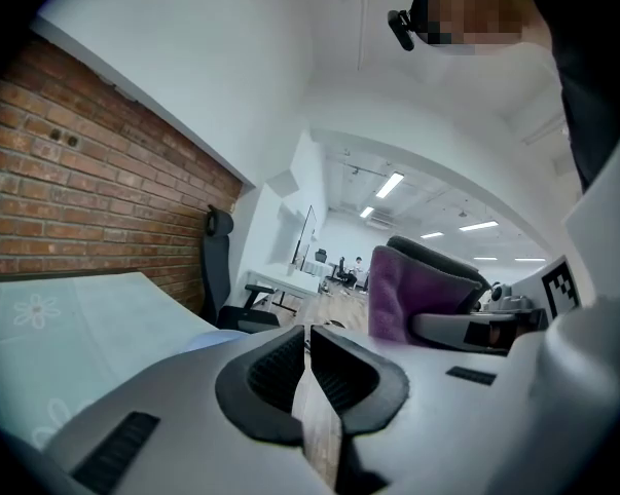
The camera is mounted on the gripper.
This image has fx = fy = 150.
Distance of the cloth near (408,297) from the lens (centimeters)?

Roughly 14.0 centimeters from the viewpoint.

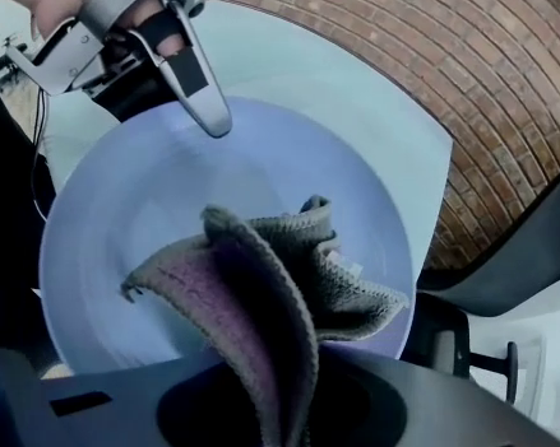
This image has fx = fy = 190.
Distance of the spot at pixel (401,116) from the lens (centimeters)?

Roughly 34.2 centimeters from the viewpoint.

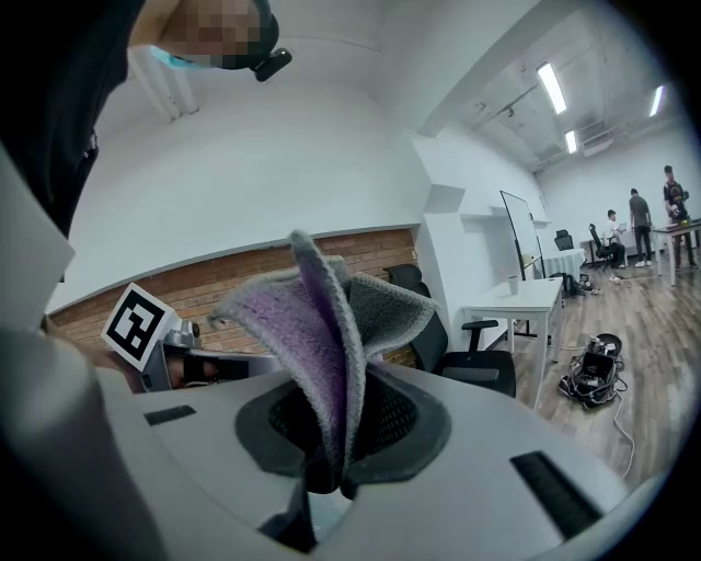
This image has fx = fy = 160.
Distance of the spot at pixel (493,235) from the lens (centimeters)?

Roughly 146.9 centimeters from the viewpoint.

